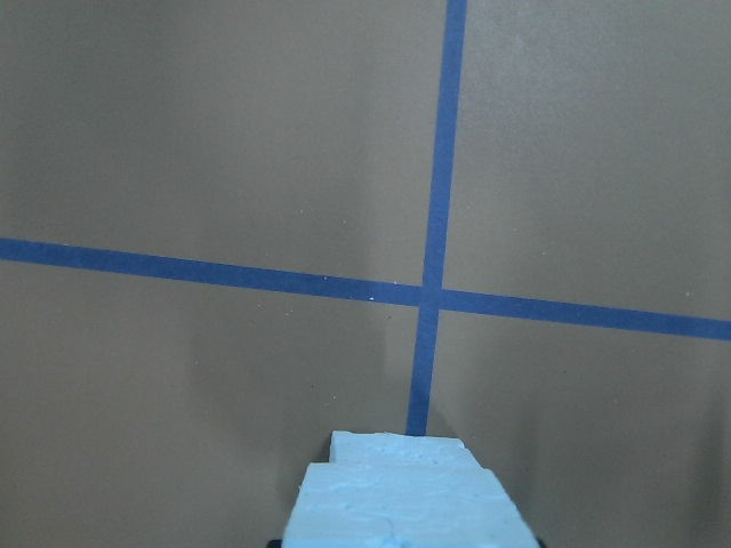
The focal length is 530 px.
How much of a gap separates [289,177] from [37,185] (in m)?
0.115

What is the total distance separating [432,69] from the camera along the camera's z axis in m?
0.259

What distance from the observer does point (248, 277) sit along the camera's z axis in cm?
25.0

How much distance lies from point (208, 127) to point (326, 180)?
6.0 centimetres

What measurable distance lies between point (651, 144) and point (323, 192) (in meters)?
0.168

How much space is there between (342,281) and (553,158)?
122 millimetres

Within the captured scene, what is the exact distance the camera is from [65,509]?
241 mm

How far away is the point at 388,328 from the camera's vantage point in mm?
255

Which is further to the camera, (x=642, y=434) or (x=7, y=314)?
(x=642, y=434)

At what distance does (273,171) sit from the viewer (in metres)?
0.251

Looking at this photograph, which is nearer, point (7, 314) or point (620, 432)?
point (7, 314)

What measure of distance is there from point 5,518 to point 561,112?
32.5 centimetres

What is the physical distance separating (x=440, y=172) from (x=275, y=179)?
79 mm

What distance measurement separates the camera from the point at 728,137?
0.272 m

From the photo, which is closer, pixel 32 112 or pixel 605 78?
pixel 32 112

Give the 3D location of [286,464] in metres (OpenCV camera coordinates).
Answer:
(-0.037, 0.089, 0.250)

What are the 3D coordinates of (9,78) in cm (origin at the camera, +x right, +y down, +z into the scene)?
(-16.3, -9.1, 24.2)

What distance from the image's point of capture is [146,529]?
0.801 ft

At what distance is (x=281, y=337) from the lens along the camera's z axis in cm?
25.1

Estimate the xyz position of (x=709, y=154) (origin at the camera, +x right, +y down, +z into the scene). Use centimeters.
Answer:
(17.7, -6.2, 27.1)

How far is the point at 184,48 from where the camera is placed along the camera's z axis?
0.815 feet
